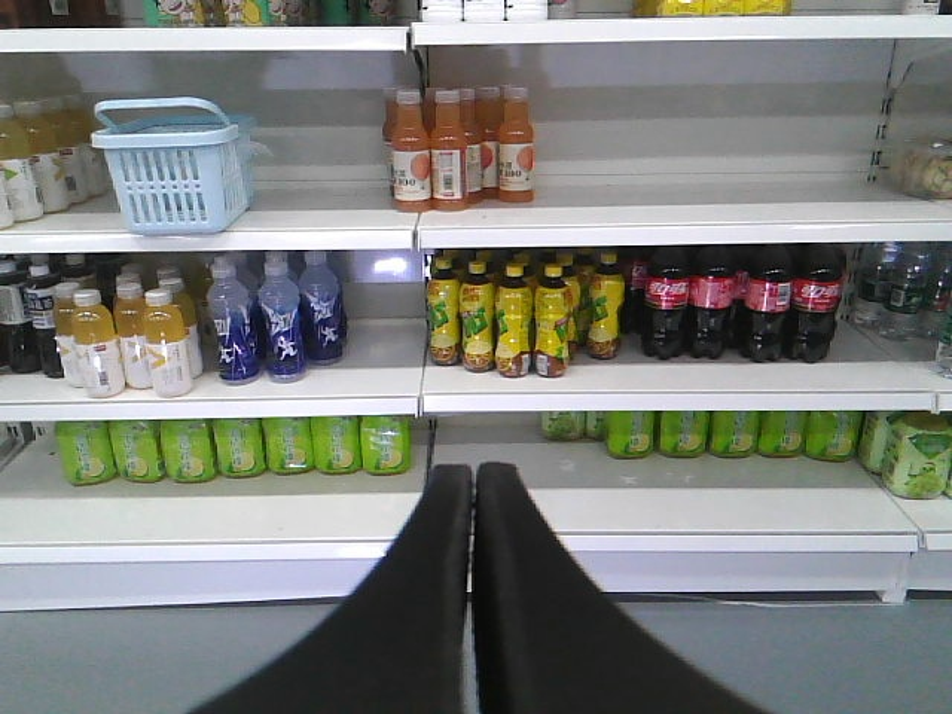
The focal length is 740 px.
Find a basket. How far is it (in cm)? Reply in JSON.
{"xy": [180, 170], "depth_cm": 108.9}
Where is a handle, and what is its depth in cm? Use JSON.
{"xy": [113, 104], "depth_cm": 105.3}
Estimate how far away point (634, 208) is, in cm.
126.6
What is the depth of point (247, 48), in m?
1.050
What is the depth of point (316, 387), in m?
1.318
